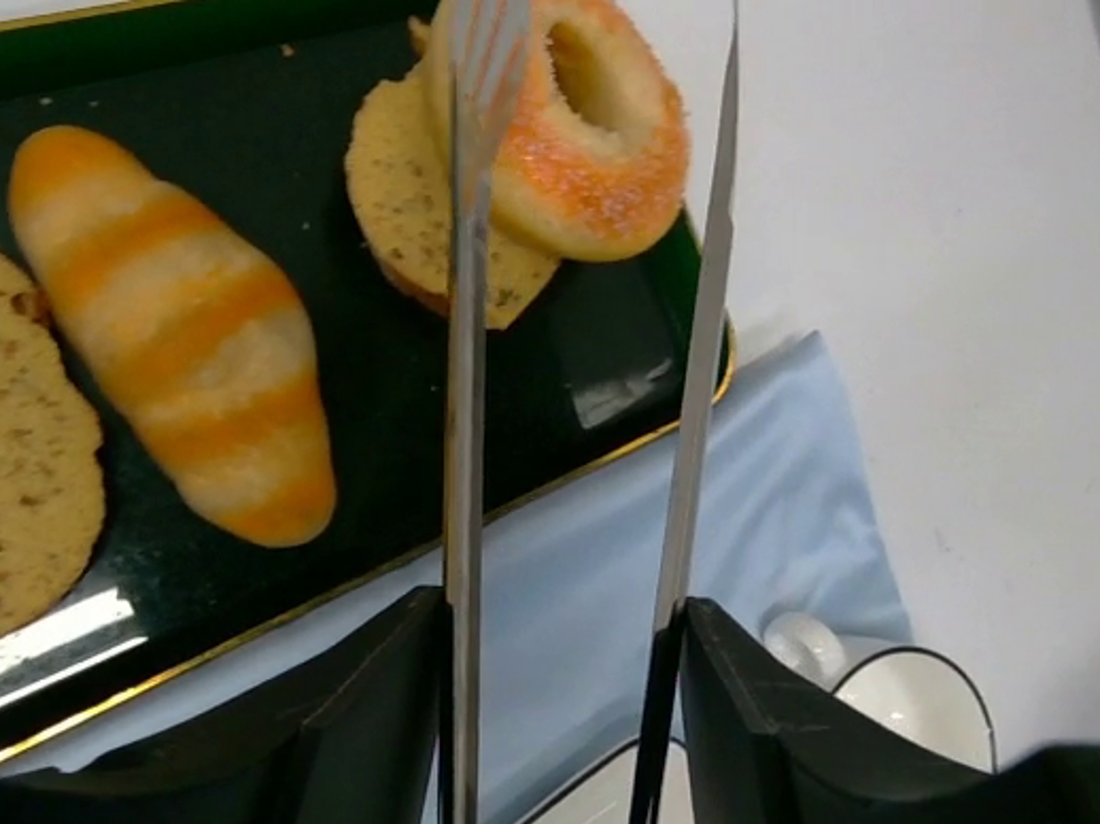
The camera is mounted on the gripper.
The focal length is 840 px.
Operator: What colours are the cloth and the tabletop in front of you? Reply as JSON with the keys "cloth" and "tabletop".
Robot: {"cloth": "light blue", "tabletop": "white"}
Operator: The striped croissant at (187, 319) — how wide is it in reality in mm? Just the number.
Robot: 60
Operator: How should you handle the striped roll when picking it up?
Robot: Grip it gently around its middle so that the soft bread isn't squashed.
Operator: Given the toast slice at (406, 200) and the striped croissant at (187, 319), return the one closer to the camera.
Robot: striped croissant
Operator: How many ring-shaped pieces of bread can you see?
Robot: Just one
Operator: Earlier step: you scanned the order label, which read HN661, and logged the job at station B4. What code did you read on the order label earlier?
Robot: HN661
